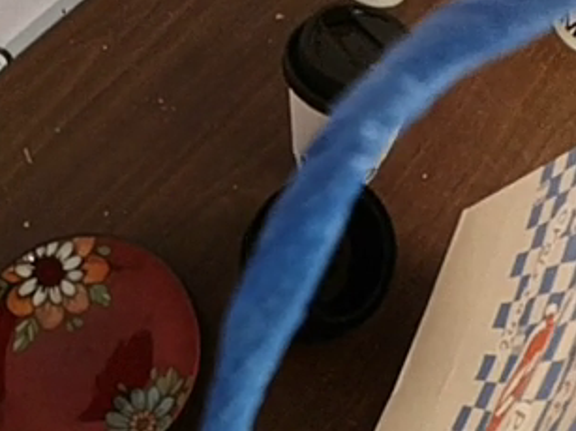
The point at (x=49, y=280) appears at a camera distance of 40 centimetres.
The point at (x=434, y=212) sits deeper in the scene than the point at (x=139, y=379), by 8 centimetres.
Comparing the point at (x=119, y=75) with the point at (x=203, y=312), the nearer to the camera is the point at (x=203, y=312).
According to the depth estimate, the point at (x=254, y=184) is 46 centimetres from the camera.
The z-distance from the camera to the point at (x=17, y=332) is 38 centimetres.
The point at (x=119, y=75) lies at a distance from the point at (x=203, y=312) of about 22 centimetres.
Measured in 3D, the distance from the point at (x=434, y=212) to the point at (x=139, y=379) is 24 centimetres.
